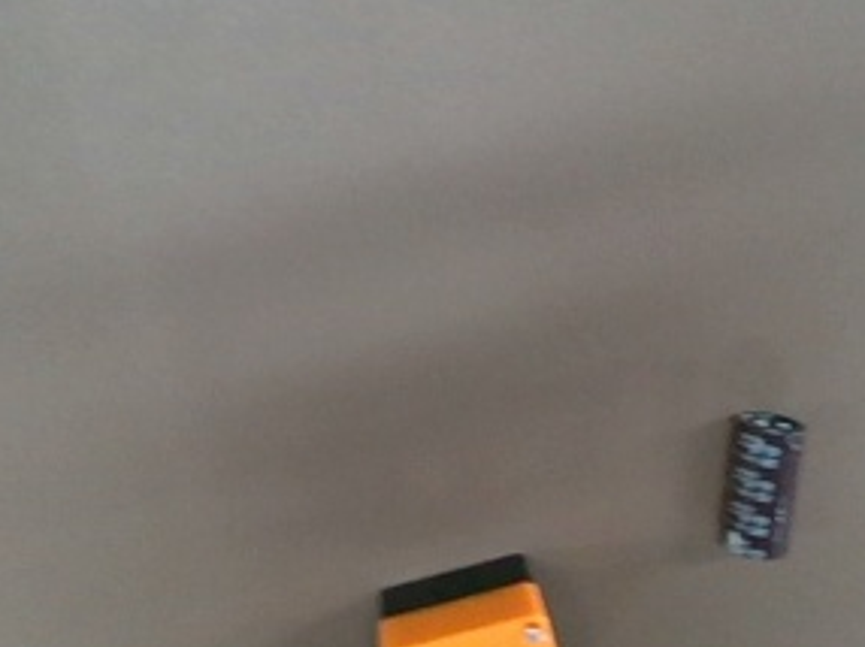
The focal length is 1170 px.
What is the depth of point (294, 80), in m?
0.50
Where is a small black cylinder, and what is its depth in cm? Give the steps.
Pixel: (766, 442)
Edge pixels: (753, 558), (769, 413)
Apparent span = sqrt((769 - 753)**2 + (558 - 413)**2) = 146 px
Actual span ~ 6.6 cm
Depth = focal length * actual span / apparent span = 1170 * 6.6 / 146 = 52.9 cm
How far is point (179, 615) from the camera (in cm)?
55.0
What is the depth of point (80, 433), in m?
0.53
